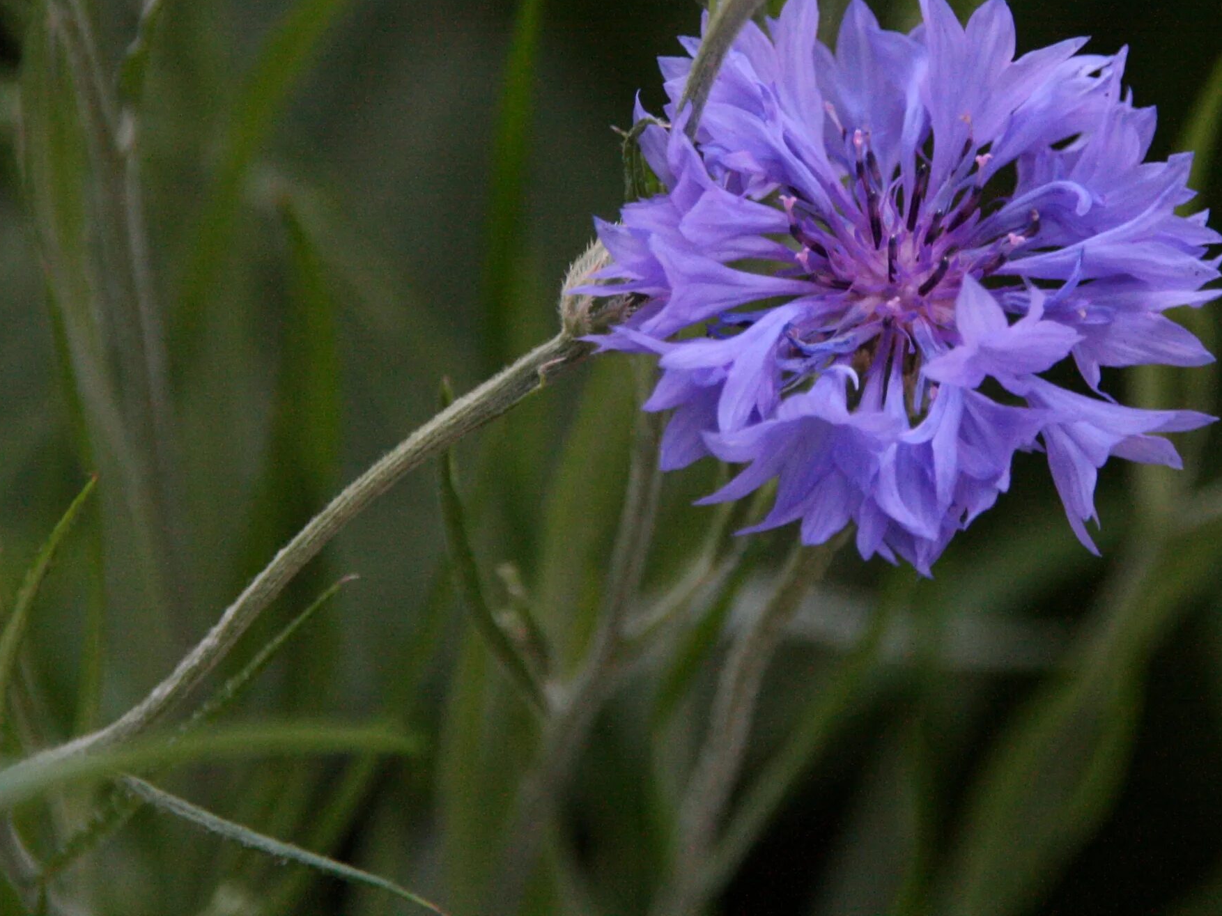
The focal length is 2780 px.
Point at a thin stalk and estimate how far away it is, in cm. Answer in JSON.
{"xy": [332, 524], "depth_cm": 18.0}
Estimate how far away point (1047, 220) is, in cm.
20.0
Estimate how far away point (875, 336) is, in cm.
20.0
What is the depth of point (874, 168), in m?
0.21
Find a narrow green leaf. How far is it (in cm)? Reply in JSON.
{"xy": [516, 117], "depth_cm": 23.7}
